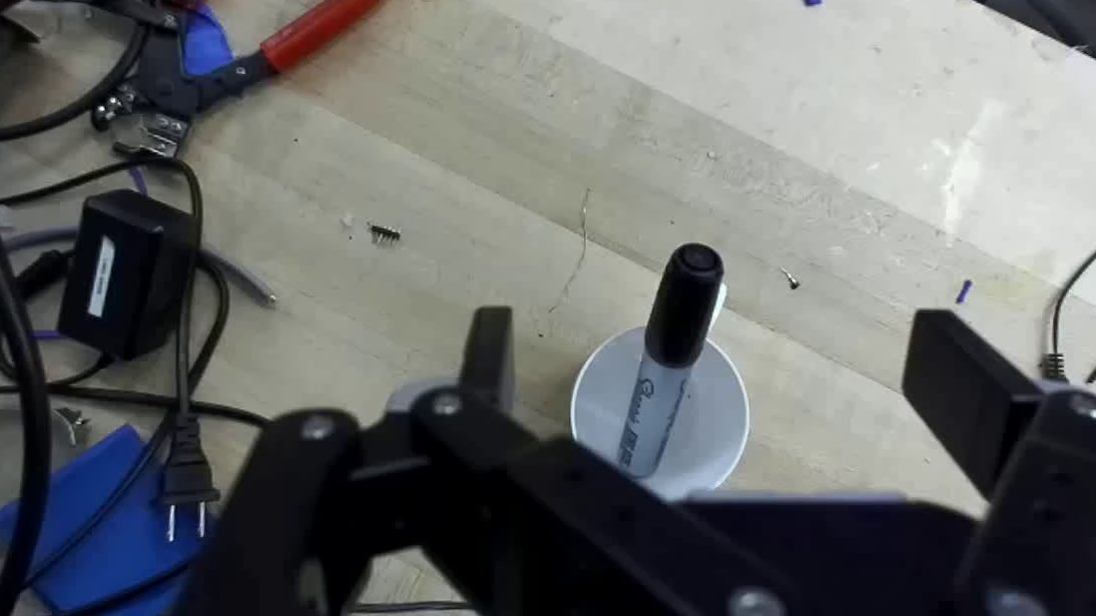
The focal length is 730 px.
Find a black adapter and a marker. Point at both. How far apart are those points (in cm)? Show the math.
Black adapter: at (138, 236), depth ≈ 32.3 cm
Marker: at (684, 306), depth ≈ 26.0 cm
Difference in the image plane ≈ 23.3 cm
Depth difference = 32.3 - 26.0 = 6.3 cm
Straight-line distance = √(difference in the image plane² + depth difference²) = √(23.3² + 6.3²) = 24.1 cm
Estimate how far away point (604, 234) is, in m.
0.39
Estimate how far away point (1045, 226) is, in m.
0.41
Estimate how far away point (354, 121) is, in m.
0.39
